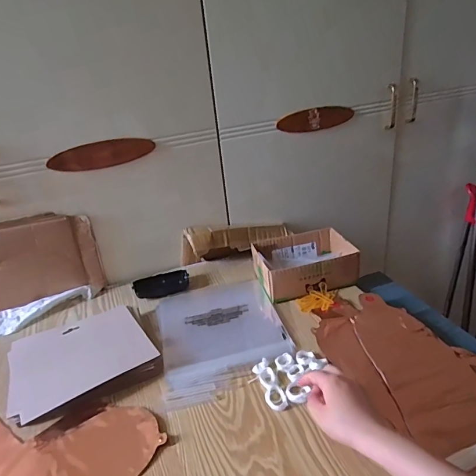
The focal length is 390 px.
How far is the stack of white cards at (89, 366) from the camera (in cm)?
60.8
